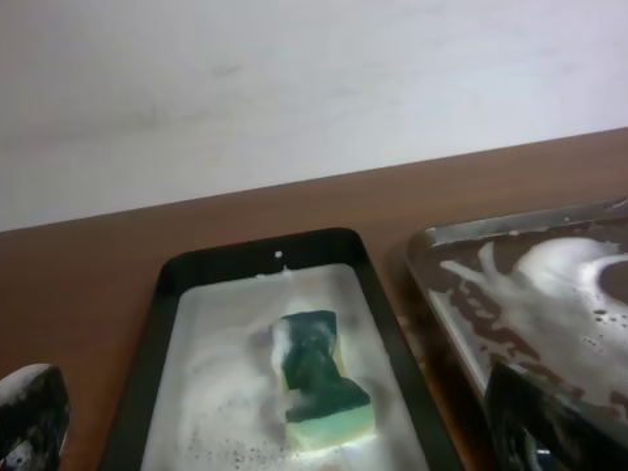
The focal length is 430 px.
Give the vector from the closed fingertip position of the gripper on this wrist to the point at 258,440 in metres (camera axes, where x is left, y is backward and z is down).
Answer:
(0.027, -0.172, 0.097)

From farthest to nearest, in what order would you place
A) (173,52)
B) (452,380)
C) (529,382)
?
(173,52) → (452,380) → (529,382)

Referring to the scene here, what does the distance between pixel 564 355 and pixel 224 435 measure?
0.779ft

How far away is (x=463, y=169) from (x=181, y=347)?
438mm

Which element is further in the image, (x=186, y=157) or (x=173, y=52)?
(x=186, y=157)

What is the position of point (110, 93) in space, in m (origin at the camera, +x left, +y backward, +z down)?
(0.266, -0.532, -0.185)

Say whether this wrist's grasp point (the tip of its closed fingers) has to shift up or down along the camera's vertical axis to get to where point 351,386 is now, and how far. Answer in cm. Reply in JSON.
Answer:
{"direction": "down", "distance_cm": 5.9}

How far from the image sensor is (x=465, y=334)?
1.089 feet

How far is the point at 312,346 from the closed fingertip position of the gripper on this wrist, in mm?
200

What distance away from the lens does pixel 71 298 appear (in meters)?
0.434

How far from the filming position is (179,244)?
50.7 cm

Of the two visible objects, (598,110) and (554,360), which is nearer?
(554,360)

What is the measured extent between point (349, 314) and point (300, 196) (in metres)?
0.254

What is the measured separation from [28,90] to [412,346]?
1.819 ft

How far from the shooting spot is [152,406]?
11.60 inches

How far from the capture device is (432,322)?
34.8 cm

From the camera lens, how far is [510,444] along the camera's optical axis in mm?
89

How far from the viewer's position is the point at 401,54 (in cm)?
55.6

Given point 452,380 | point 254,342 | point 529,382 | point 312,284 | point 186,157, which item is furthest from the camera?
point 186,157

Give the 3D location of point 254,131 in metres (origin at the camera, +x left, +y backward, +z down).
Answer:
(0.083, -0.580, -0.143)

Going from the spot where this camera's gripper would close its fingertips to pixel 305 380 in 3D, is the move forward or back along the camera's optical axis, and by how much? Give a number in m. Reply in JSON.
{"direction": "forward", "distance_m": 0.175}

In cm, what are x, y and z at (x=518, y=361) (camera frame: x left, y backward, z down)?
(-14.1, -30.4, 8.7)

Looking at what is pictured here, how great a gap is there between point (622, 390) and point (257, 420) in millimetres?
231

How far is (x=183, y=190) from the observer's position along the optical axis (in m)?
0.610

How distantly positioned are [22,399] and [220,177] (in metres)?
0.552

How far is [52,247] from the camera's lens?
54.2 centimetres

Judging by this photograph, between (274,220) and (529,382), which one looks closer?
(529,382)
